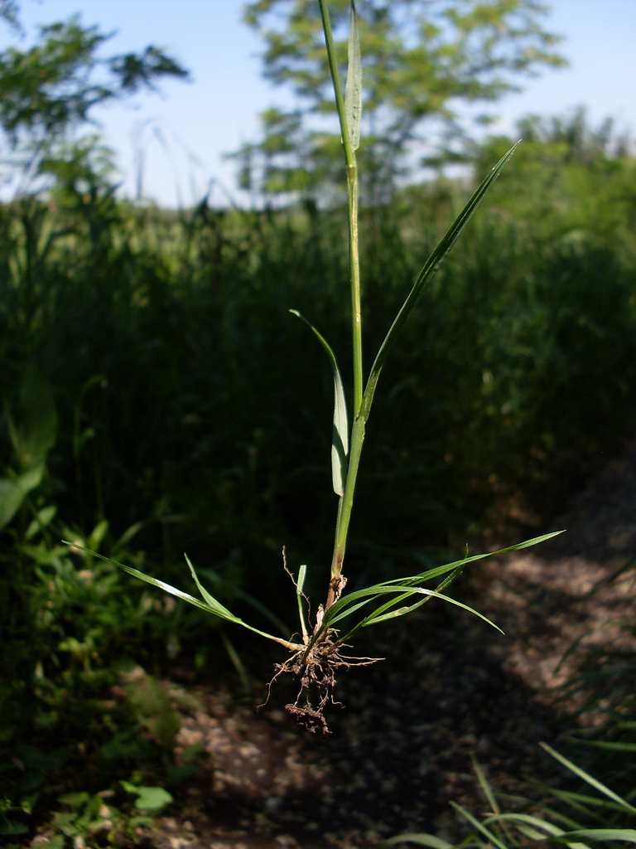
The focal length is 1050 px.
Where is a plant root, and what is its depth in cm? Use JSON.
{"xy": [317, 663], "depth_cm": 41.8}
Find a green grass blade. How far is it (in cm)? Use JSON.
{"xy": [427, 277], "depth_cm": 39.7}
